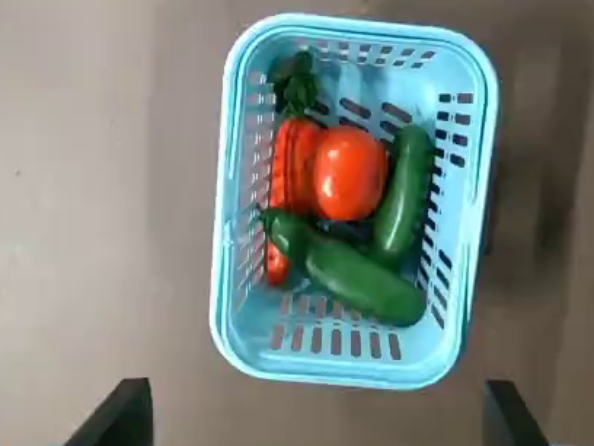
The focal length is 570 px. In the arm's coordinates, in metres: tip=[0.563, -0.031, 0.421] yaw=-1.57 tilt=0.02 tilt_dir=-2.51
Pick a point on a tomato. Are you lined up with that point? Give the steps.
Tomato: pixel (348, 174)
Going straight down, the gripper lands at: (339, 197)
Error right in the picture ≈ 0.008 m
Error up in the picture ≈ 0.021 m
Picture right, in the arm's axes = (cos(yaw), sin(yaw)) = (cos(-1.57), sin(-1.57)) = (0.001, -1.000)
Picture up, in the arm's axes = (-sin(yaw), cos(yaw)) = (1.000, 0.001)
Move = error right × picture right + error up × picture up = 0.008 × (0.001, -1.000) + 0.021 × (1.000, 0.001) = (0.021, -0.008) m
Goal = tip + move = (0.563, -0.031) + (0.021, -0.008) = (0.584, -0.039) m
Length of the move = √(0.021² + (-0.008)²) = 0.022 m
Lined up (within 0.02 m)? 0.022 ≥ 0.02, so no
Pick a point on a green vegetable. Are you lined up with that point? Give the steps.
Green vegetable: pixel (332, 264)
Going straight down, the gripper lands at: (339, 197)
Error right in the picture ≈ -0.007 m
Error up in the picture ≈ -0.061 m
Picture right, in the arm's axes = (cos(yaw), sin(yaw)) = (cos(-1.57), sin(-1.57)) = (0.001, -1.000)
Picture up, in the arm's axes = (-sin(yaw), cos(yaw)) = (1.000, 0.001)
Move = error right × picture right + error up × picture up = -0.007 × (0.001, -1.000) + (-0.061) × (1.000, 0.001) = (-0.061, 0.007) m
Goal = tip + move = (0.563, -0.031) + (-0.061, 0.007) = (0.502, -0.024) m
Length of the move = √((-0.061)² + 0.007²) = 0.061 m
Lined up (within 0.02 m)? 0.061 ≥ 0.02, so no
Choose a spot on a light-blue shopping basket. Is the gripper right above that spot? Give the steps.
Light-blue shopping basket: pixel (387, 76)
Going straight down, the gripper lands at: (339, 197)
Error right in the picture ≈ 0.047 m
Error up in the picture ≈ 0.109 m
Picture right, in the arm's axes = (cos(yaw), sin(yaw)) = (cos(-1.57), sin(-1.57)) = (0.001, -1.000)
Picture up, in the arm's axes = (-sin(yaw), cos(yaw)) = (1.000, 0.001)
Move = error right × picture right + error up × picture up = 0.047 × (0.001, -1.000) + 0.109 × (1.000, 0.001) = (0.109, -0.047) m
Goal = tip + move = (0.563, -0.031) + (0.109, -0.047) = (0.672, -0.078) m
Length of the move = √(0.109² + (-0.047)²) = 0.119 m
Lined up (within 0.02 m)? 0.119 ≥ 0.02, so no
